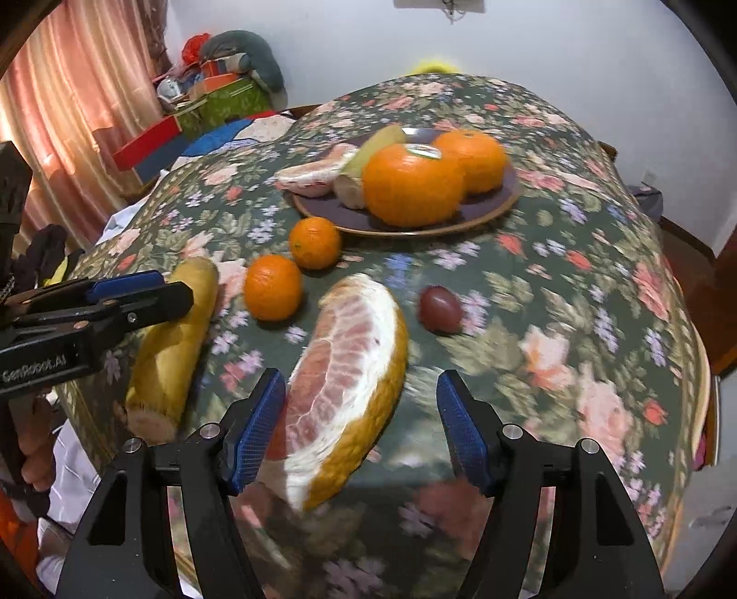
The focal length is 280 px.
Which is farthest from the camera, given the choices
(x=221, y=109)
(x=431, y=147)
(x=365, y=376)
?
(x=221, y=109)

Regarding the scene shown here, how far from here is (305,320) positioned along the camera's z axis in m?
0.15

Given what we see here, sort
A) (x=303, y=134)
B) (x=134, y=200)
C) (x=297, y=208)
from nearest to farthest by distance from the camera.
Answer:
1. (x=297, y=208)
2. (x=303, y=134)
3. (x=134, y=200)

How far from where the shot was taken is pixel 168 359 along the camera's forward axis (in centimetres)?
11.5

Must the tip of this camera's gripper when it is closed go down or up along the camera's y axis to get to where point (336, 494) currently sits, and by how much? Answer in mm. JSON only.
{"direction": "down", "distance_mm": 38}

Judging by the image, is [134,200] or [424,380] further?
[134,200]

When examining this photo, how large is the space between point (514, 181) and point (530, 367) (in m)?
0.15

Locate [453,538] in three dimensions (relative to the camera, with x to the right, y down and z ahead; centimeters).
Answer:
(3.7, 9.0, 7.9)

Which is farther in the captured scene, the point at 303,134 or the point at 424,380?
the point at 303,134

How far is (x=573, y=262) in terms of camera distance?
160mm

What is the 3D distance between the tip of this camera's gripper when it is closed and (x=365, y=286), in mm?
46

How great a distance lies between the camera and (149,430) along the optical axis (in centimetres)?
10.0

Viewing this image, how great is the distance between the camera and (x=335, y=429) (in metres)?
0.10

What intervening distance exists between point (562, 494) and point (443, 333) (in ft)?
0.32

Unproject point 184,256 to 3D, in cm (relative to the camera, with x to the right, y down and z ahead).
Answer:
(-14.8, -4.2, 20.5)

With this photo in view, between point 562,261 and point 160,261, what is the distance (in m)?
0.31

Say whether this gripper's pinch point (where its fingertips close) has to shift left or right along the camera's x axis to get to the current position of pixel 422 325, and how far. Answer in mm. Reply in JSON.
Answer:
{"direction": "right", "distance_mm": 31}

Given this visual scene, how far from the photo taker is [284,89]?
130.3 centimetres

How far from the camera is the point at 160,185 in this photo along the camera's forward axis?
369 millimetres

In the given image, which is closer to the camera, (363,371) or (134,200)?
(363,371)

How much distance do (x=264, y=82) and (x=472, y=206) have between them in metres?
1.68

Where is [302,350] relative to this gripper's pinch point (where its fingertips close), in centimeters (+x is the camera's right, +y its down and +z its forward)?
(-3.0, -1.4, 1.3)

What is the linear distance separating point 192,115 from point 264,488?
1.76 meters

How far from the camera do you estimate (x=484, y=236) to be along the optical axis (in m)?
0.17

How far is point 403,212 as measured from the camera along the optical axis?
0.526ft

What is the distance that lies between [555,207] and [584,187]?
90 mm

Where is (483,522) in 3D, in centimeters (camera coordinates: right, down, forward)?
(4.9, 8.6, 8.1)
